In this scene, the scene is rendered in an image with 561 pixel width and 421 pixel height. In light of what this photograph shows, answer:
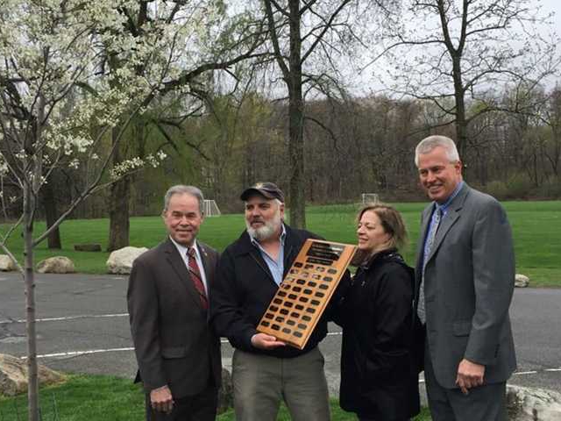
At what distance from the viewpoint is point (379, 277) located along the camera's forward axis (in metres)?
3.54

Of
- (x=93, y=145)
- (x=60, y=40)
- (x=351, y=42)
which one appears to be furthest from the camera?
(x=351, y=42)

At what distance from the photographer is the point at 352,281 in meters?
3.77

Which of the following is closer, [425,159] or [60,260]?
[425,159]

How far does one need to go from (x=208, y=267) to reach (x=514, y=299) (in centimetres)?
1062

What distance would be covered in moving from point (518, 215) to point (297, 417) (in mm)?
48740

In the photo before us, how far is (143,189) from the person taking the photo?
4301 cm

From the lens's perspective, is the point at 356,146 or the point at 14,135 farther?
the point at 356,146

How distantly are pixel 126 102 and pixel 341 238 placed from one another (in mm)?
26817

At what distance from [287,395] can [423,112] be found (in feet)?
74.7

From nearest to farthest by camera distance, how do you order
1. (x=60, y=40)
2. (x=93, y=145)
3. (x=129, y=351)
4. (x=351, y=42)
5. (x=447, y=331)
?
(x=447, y=331) → (x=60, y=40) → (x=93, y=145) → (x=129, y=351) → (x=351, y=42)

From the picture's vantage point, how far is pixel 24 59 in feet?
14.3

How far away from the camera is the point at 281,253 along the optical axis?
372 centimetres

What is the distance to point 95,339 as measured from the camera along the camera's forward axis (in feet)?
29.4

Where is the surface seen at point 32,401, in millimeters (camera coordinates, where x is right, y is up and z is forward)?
(-1742, -1341, 4244)

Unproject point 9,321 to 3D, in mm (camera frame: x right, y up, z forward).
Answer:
(-4837, -1977, 10753)

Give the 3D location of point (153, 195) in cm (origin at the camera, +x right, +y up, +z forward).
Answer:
(-651, 79, 3104)

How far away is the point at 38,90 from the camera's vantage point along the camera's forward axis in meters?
4.39

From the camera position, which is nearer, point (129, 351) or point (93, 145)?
point (93, 145)

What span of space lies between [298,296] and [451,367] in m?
0.92

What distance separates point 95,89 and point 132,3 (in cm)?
190

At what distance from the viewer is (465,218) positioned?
3.29 meters

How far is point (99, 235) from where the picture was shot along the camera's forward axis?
39.4m
